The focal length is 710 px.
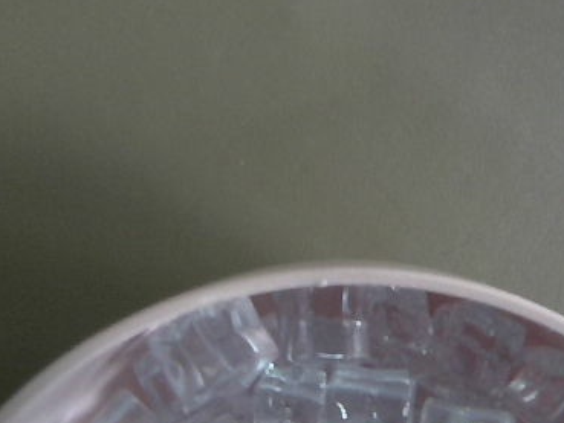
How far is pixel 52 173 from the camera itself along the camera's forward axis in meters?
0.250

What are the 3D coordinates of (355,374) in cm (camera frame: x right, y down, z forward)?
(2.0, 4.5, 19.7)

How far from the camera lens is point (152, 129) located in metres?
0.244

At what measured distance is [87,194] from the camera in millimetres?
250

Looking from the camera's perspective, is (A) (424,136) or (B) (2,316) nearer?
(A) (424,136)

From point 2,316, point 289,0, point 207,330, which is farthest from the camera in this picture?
point 2,316

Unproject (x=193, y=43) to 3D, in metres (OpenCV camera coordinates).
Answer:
(-0.030, -0.056, 0.238)

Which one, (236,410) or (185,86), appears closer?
(236,410)

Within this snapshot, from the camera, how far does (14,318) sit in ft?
0.851

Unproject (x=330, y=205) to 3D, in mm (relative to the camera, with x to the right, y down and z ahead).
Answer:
(17, -2, 244)

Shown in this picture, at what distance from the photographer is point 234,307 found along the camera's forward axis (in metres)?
0.195

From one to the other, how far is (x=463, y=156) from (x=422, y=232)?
30 mm

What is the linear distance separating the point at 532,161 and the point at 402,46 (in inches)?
2.37

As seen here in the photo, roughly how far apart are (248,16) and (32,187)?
0.306ft

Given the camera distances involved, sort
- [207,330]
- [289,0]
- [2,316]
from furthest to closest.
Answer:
[2,316] → [289,0] → [207,330]

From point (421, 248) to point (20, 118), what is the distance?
0.468 feet

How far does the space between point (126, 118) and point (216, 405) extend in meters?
0.102

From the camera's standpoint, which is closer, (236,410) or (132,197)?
(236,410)

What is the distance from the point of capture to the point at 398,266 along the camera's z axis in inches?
9.70

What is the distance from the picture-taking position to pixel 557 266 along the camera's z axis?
0.242 meters

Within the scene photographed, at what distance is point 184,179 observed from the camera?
0.247m

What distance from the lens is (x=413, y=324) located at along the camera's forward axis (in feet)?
0.653

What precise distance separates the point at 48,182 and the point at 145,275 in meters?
0.046
